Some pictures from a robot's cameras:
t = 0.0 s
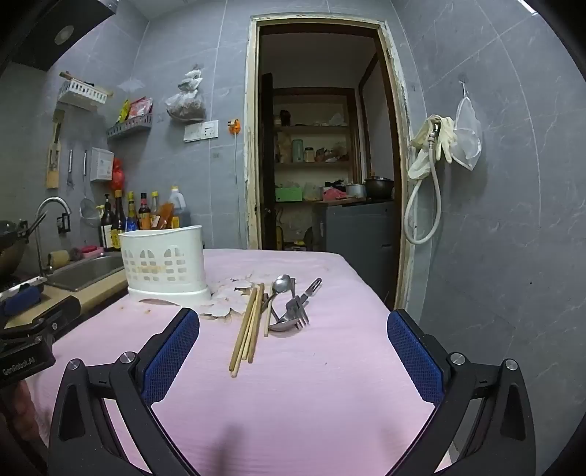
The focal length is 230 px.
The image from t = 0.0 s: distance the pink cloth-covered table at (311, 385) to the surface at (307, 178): 217.1 centimeters
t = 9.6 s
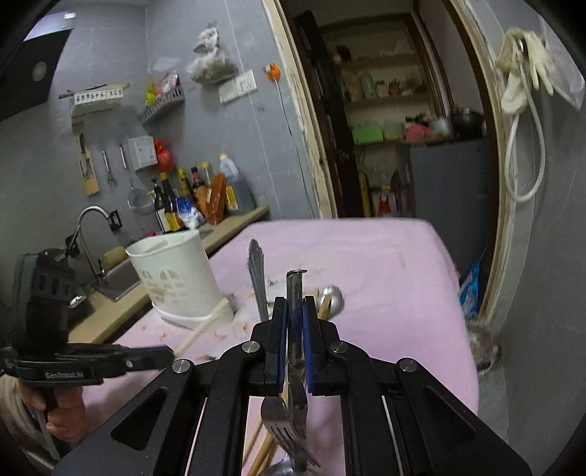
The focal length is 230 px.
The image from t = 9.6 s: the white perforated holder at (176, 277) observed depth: 25.3 centimeters
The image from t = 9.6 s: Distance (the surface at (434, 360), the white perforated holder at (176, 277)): 29.7 centimeters
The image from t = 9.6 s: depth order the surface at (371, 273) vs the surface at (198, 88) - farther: the surface at (198, 88)
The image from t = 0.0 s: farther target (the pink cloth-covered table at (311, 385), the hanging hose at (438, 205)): the hanging hose
